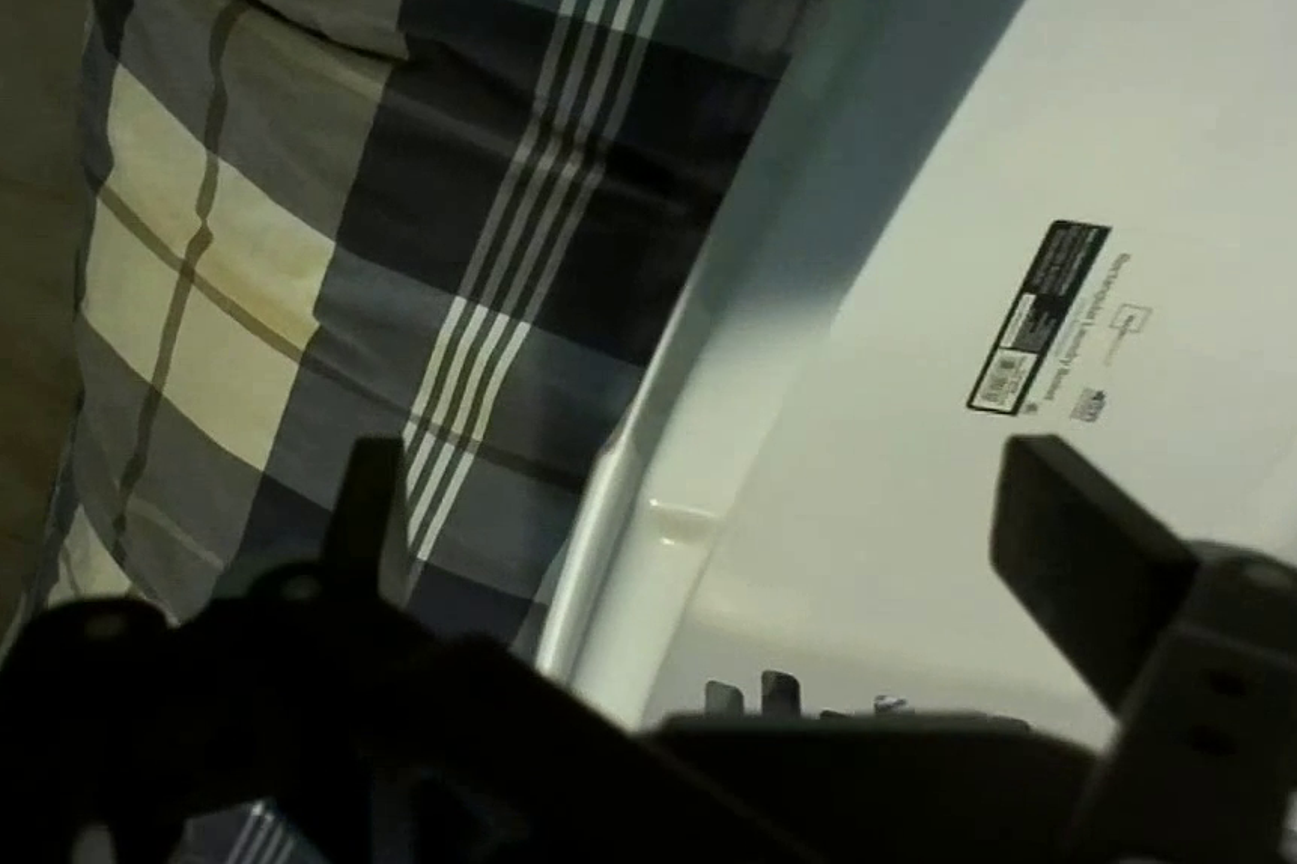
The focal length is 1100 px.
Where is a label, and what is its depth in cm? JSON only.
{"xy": [1031, 339], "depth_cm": 47.9}
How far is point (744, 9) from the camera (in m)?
0.41
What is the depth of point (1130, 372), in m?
0.48
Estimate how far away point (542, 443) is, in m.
0.53
